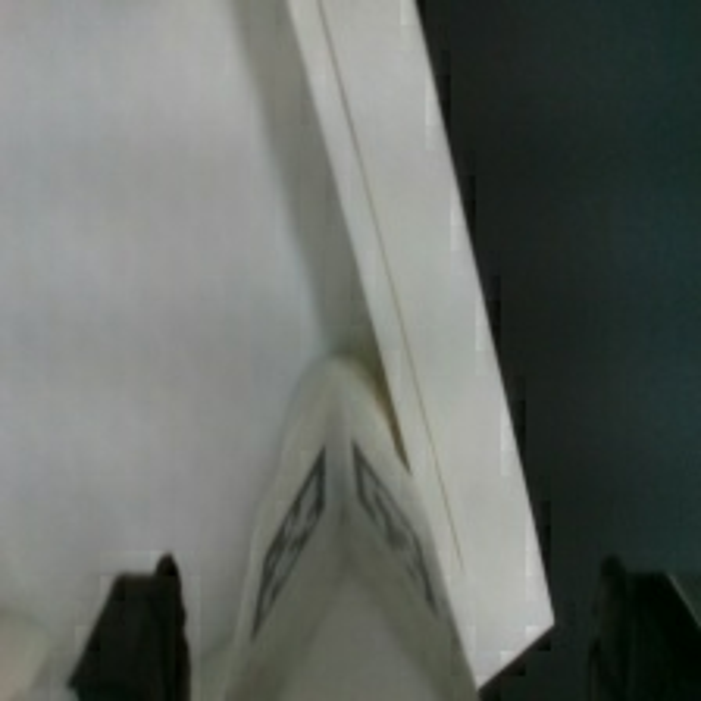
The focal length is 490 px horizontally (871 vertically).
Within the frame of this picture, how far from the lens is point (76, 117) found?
14.1 cm

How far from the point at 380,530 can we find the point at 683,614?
0.047 m

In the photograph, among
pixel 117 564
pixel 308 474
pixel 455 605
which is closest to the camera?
pixel 308 474

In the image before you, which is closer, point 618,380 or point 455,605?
point 455,605

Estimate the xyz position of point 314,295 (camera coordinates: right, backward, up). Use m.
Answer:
(-0.013, -0.151, 0.009)

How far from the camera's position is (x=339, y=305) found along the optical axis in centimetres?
15.2

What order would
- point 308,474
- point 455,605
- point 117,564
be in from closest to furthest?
point 308,474 → point 455,605 → point 117,564

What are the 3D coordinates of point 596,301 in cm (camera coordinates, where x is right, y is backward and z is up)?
(7.7, -15.9, 0.8)

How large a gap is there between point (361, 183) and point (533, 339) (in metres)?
0.070

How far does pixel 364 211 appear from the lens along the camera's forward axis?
12.3 cm

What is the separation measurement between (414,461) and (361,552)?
0.057 metres

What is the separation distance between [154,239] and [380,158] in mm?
71

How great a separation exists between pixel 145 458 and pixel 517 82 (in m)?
0.131

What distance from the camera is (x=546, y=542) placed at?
168 millimetres

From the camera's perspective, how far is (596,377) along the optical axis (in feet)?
0.531

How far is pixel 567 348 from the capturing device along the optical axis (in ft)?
0.526

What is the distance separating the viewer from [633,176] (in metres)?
0.155

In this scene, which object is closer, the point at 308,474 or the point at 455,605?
the point at 308,474

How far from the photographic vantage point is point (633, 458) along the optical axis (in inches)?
6.55

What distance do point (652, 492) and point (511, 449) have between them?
0.069 m

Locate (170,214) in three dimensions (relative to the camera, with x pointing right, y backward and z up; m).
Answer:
(-0.055, -0.146, 0.022)

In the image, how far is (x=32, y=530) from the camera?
0.511ft

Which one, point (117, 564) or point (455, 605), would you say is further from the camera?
point (117, 564)
